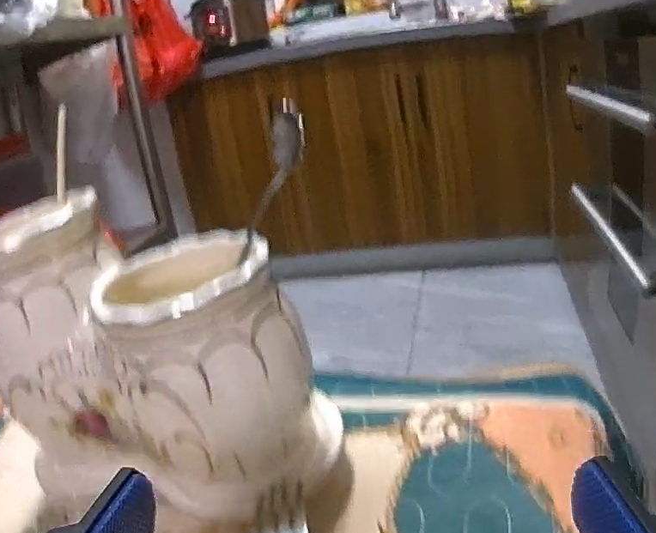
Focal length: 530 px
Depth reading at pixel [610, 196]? 2.8 ft
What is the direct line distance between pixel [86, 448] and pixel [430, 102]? 4.8 ft
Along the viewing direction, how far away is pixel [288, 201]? 5.7 ft
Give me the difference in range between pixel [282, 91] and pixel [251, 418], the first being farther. 4.6 ft
